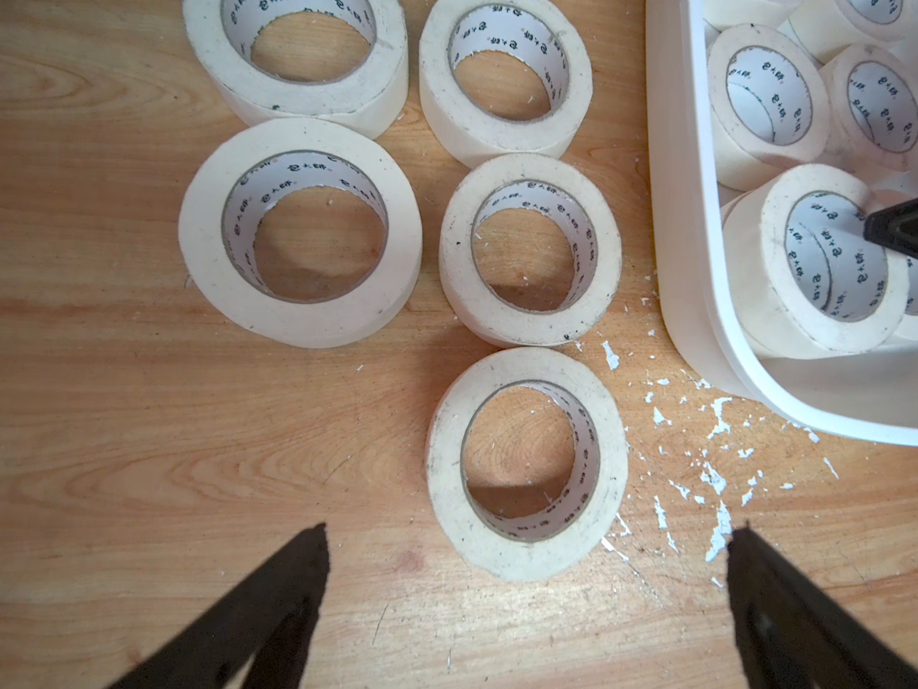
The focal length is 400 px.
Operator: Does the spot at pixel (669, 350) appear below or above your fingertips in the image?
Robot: above
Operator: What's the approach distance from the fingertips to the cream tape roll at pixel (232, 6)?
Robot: 8.2 inches
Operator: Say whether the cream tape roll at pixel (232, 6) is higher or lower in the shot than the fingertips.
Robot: higher
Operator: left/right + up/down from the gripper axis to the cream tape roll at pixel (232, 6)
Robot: 6.3 inches left; 5.3 inches up
